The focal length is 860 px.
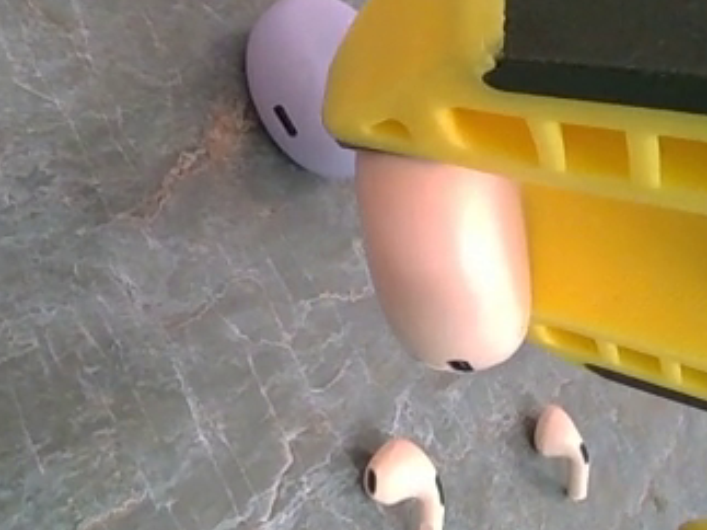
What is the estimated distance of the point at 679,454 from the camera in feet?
1.252

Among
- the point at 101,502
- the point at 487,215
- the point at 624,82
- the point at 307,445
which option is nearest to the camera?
the point at 624,82

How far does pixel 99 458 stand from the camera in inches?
5.92

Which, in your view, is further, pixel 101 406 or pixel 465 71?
pixel 101 406

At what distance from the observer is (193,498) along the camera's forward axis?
165 millimetres

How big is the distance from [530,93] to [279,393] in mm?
116

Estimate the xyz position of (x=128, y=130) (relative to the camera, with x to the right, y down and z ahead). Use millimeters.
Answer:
(-48, -29, 179)

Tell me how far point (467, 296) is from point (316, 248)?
0.101 m

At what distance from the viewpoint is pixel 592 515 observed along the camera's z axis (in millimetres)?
299

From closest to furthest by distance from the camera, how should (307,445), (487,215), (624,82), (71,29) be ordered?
(624,82)
(487,215)
(71,29)
(307,445)

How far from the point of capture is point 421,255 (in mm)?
120

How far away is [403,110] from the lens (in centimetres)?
10.7

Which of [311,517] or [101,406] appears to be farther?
[311,517]

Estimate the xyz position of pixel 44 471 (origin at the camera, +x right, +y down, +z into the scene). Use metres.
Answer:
(-0.052, 0.035, 0.141)

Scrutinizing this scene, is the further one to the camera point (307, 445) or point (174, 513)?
point (307, 445)

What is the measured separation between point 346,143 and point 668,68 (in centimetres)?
4.9

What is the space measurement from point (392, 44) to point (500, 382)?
184 mm

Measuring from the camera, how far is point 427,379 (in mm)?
243

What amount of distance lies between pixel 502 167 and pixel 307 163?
11.0cm

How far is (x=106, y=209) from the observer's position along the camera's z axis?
168mm

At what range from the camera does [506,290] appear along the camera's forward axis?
12.5 cm

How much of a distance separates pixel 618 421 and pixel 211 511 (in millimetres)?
213

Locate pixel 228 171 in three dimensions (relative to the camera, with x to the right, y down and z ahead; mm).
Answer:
(-30, -22, 201)
